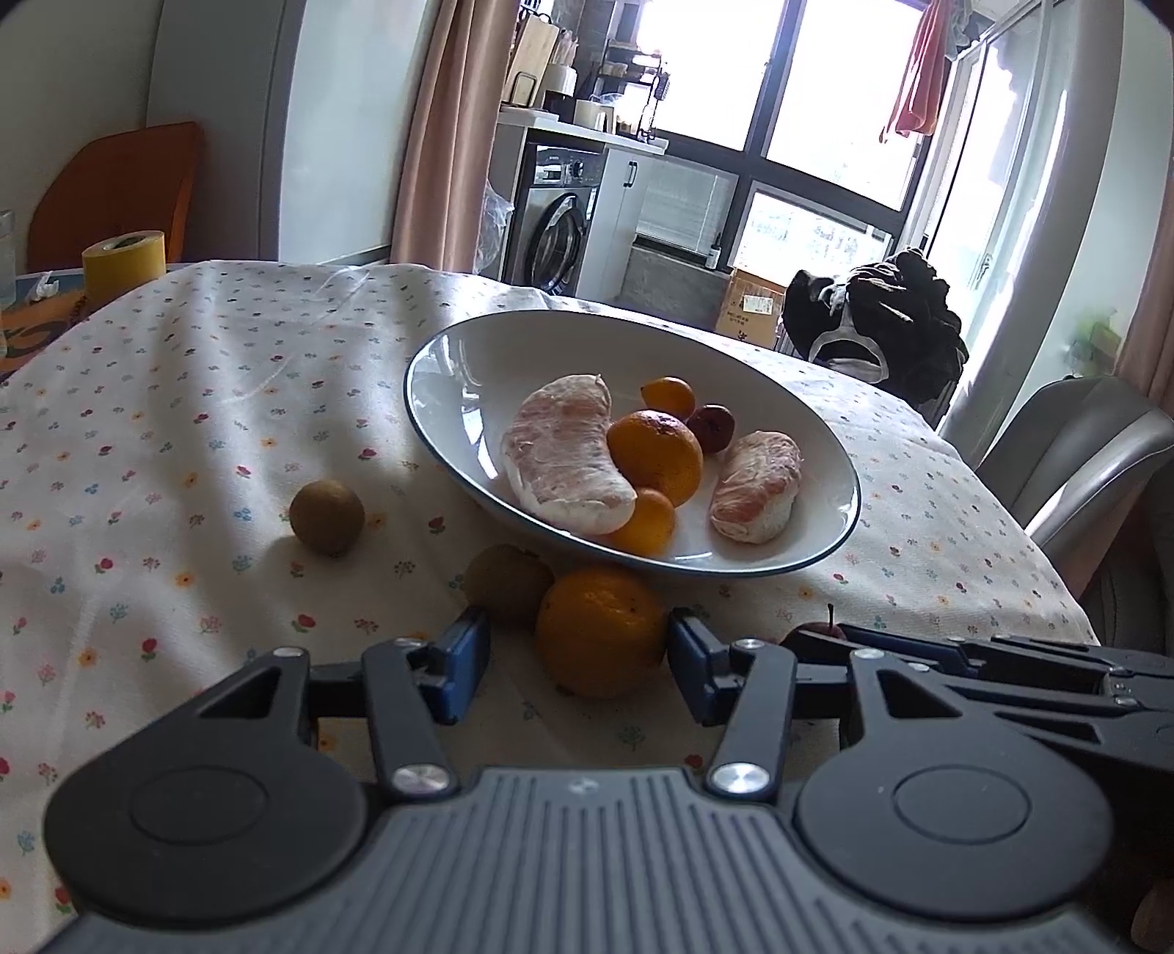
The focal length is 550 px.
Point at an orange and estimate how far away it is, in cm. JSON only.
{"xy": [601, 624], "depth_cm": 14.3}
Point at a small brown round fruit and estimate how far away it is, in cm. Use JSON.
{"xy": [328, 514], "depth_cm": 16.9}
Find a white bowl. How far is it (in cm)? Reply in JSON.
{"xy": [470, 379], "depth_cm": 25.3}
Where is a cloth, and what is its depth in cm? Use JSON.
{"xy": [161, 439], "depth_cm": 19.5}
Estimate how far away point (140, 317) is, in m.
0.275
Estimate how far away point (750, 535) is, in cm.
21.6
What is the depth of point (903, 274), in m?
0.996
